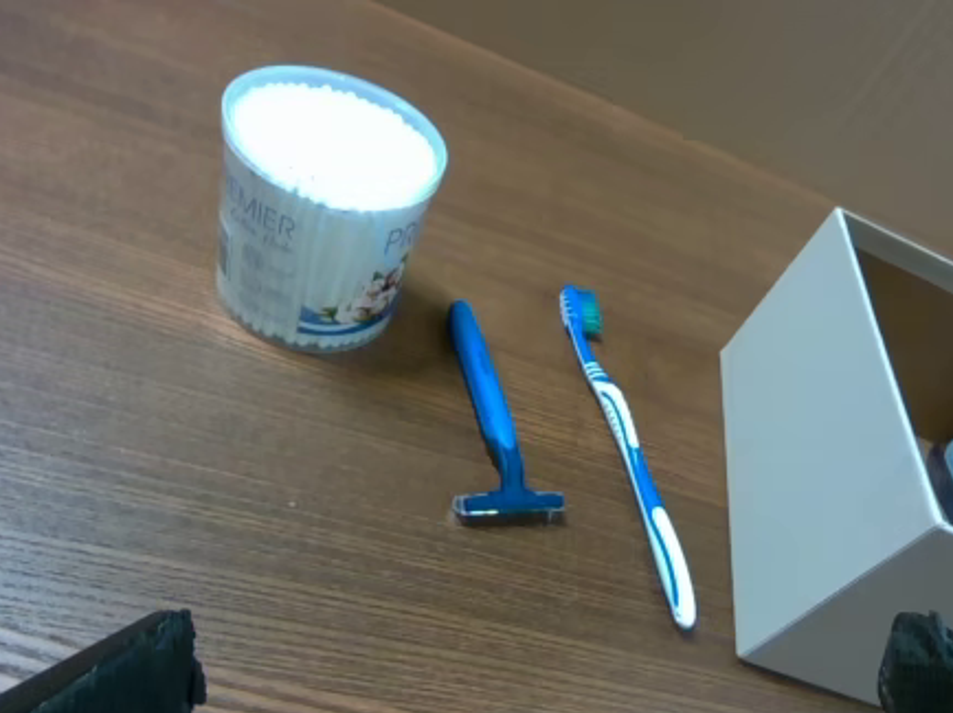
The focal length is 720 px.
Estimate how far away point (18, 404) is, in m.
0.229
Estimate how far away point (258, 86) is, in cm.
25.6
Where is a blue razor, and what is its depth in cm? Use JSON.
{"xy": [510, 505], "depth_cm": 26.8}
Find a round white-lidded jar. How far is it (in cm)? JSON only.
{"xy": [334, 152], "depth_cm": 25.2}
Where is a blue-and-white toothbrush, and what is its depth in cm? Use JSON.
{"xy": [578, 299], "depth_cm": 36.9}
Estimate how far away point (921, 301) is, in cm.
35.5
